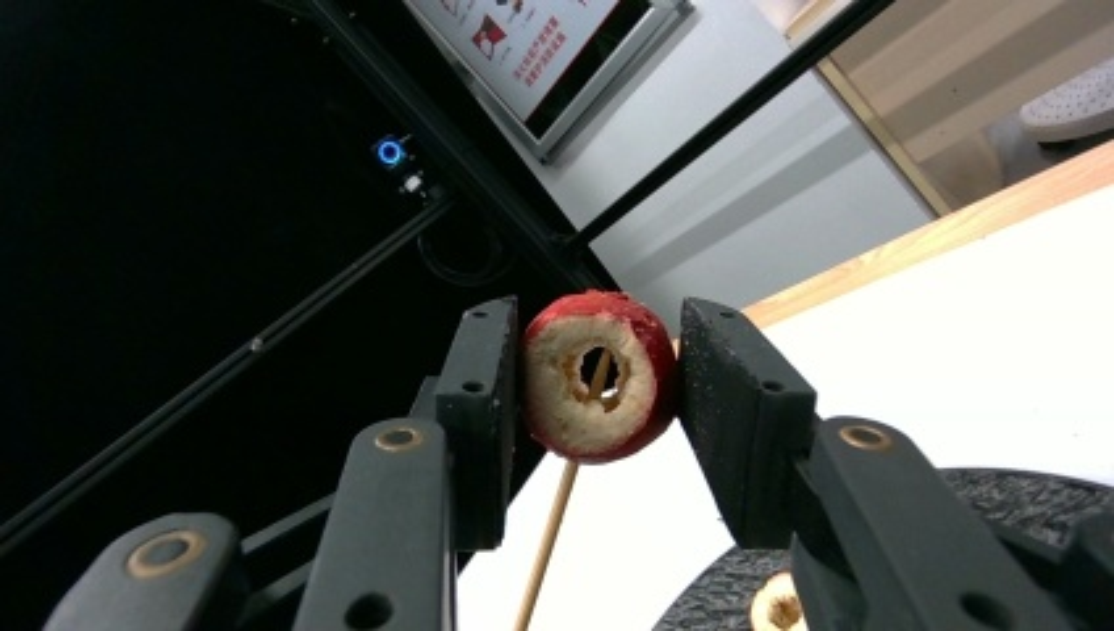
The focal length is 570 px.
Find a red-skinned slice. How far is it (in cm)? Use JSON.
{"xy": [592, 429], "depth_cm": 9.4}
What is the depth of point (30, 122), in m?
1.072
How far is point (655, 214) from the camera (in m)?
1.759
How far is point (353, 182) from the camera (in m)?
1.439
